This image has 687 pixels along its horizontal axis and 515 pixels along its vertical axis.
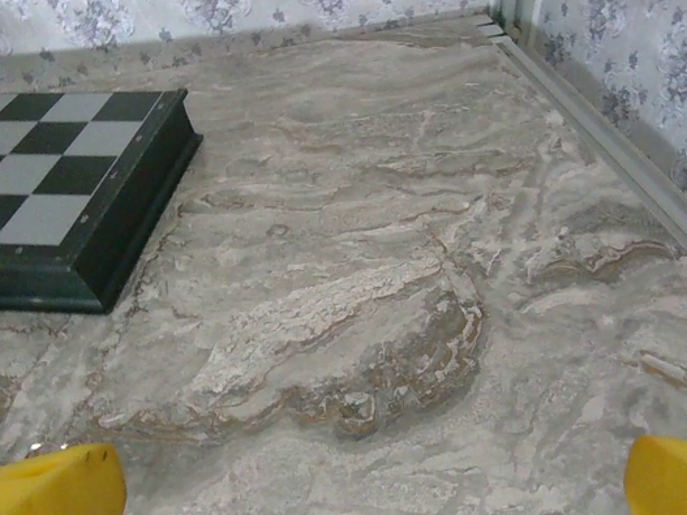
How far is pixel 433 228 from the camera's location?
321 millimetres

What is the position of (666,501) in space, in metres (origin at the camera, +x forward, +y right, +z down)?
(0.079, 0.053, 0.040)

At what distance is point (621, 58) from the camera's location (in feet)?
1.424

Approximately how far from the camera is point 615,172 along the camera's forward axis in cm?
34.2

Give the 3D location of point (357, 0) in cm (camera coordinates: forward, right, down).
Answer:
(54.2, 1.6, -27.1)

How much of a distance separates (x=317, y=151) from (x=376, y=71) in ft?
0.425

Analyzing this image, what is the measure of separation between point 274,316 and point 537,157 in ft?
0.721

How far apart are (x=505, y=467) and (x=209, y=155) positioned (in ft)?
0.995

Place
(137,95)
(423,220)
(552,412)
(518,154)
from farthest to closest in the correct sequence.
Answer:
(137,95) > (518,154) > (423,220) > (552,412)

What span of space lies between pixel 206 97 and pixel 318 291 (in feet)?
0.843

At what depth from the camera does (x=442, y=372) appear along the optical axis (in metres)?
0.251

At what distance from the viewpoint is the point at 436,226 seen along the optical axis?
32.3 centimetres

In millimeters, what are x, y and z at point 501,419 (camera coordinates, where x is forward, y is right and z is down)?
(231, 74, 75)

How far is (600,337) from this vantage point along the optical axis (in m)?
0.255

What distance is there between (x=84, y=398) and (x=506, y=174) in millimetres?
291

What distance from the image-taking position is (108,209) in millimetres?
301

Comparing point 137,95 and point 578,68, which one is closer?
point 137,95

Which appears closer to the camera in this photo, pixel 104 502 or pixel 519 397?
pixel 104 502

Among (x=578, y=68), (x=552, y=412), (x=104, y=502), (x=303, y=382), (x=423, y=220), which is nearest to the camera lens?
(x=104, y=502)

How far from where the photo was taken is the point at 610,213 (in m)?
0.315

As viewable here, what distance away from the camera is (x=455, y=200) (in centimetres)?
33.7

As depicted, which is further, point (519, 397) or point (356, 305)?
point (356, 305)

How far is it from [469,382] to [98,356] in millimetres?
198
